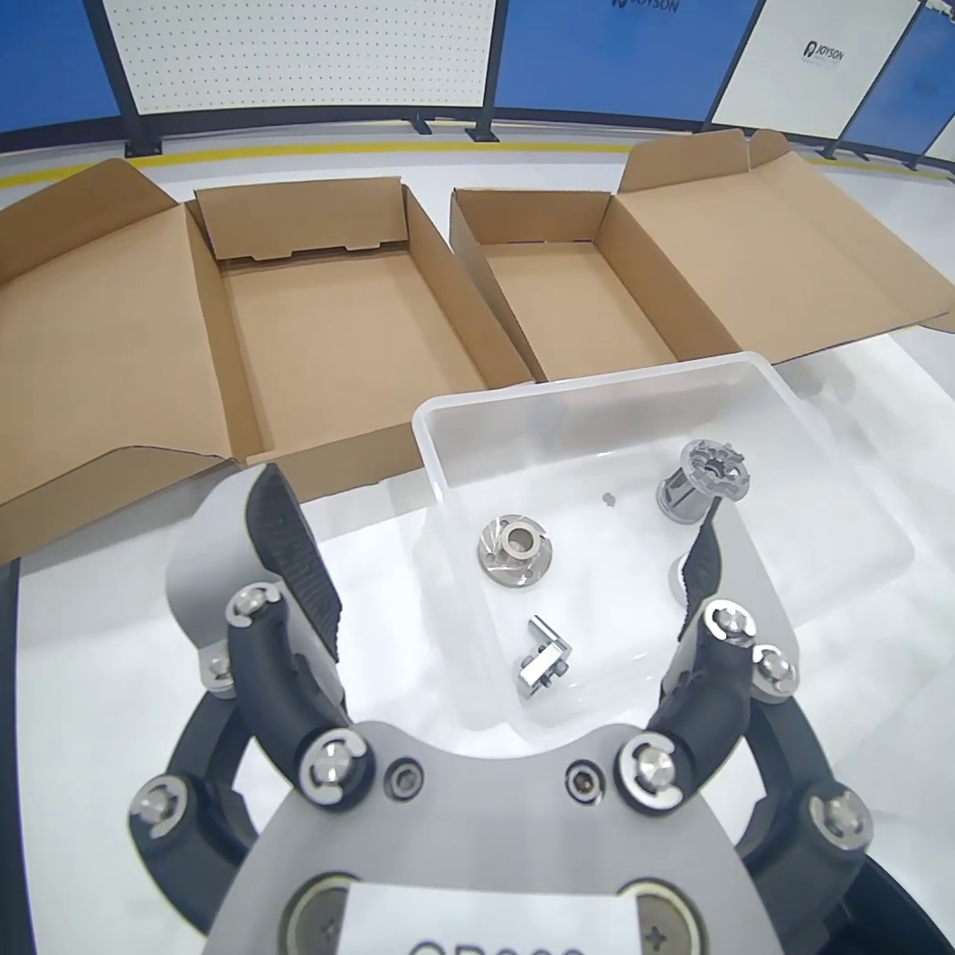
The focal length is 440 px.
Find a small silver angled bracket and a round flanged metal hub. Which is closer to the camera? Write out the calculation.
Small silver angled bracket: pixel (542, 658), depth ≈ 28.0 cm
Round flanged metal hub: pixel (518, 550), depth ≈ 32.8 cm
Compare the depths: 28.0 < 32.8
Closer: small silver angled bracket
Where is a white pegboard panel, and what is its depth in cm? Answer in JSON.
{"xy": [299, 53], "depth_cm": 140.8}
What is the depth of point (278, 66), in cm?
141.7
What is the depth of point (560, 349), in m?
0.458
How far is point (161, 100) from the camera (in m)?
1.349
